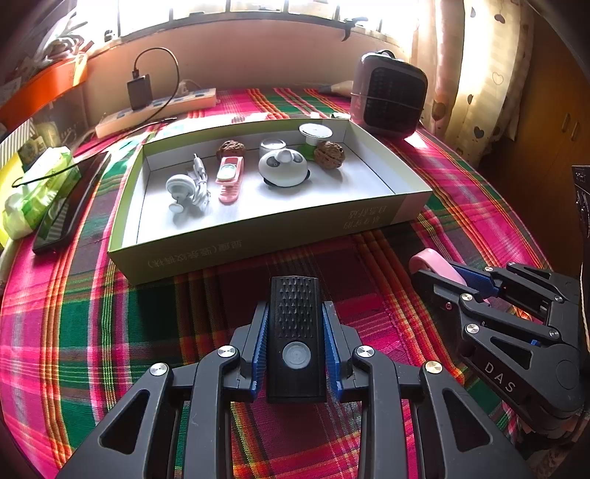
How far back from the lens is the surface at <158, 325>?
11.3cm
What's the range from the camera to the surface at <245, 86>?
44.8cm
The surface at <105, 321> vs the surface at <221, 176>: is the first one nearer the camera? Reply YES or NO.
YES
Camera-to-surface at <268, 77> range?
44.6cm
